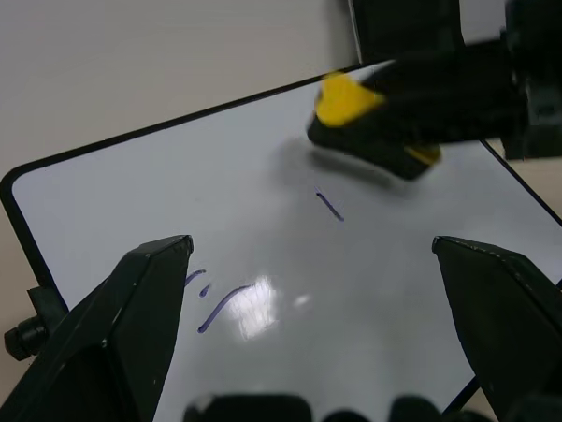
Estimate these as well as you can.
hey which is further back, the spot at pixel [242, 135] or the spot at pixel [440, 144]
the spot at pixel [242, 135]
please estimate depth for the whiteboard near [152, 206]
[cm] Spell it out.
eighteen centimetres
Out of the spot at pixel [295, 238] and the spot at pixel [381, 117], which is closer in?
the spot at pixel [381, 117]
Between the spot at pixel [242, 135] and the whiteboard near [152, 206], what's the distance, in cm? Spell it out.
seven centimetres
